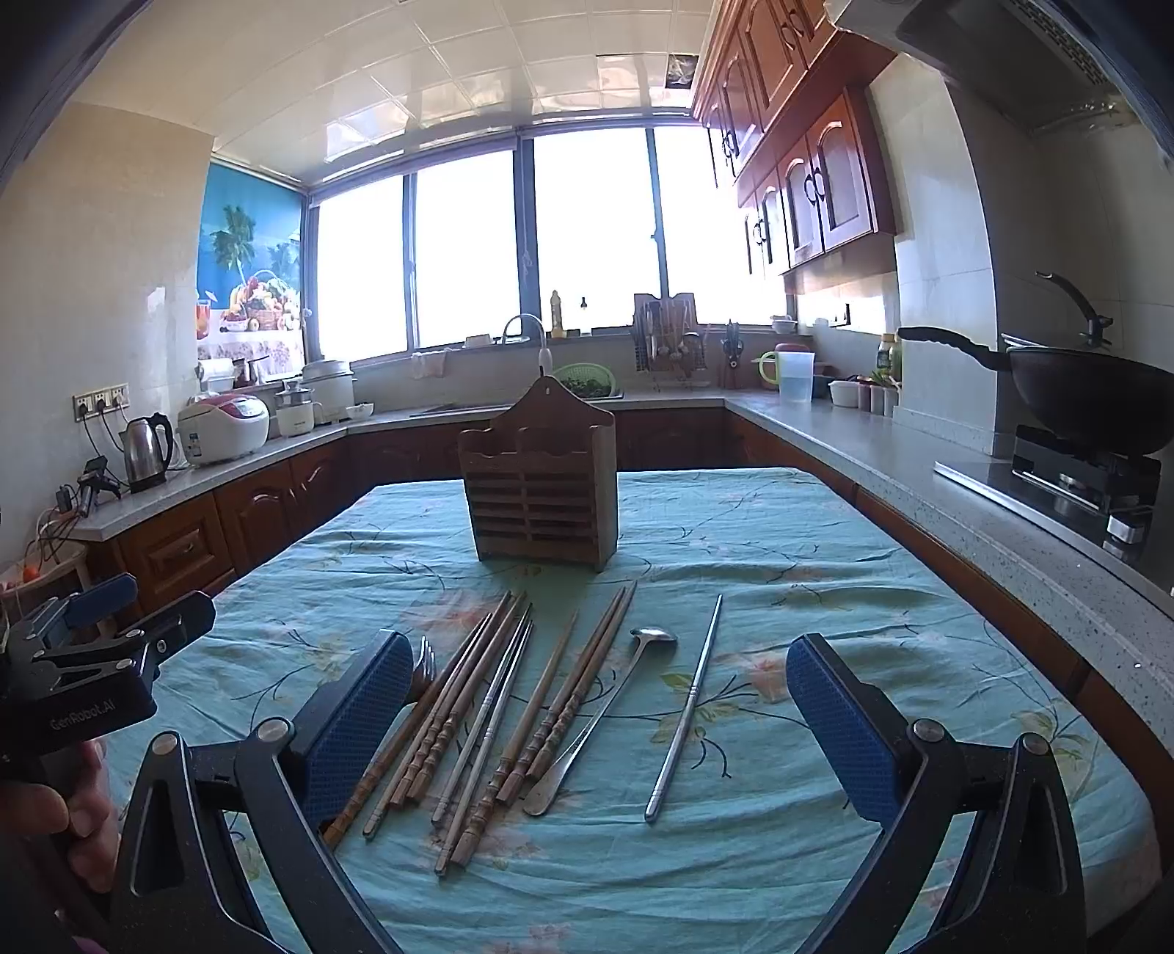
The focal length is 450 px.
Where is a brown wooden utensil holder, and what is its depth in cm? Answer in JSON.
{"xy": [541, 492], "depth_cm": 41.0}
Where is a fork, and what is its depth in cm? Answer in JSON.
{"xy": [424, 665], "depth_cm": 27.8}
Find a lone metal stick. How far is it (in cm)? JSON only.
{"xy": [687, 709], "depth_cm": 23.4}
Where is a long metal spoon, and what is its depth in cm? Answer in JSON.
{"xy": [558, 779], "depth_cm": 19.2}
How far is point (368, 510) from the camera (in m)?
0.631
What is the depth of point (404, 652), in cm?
9.8
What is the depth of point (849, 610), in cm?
30.6
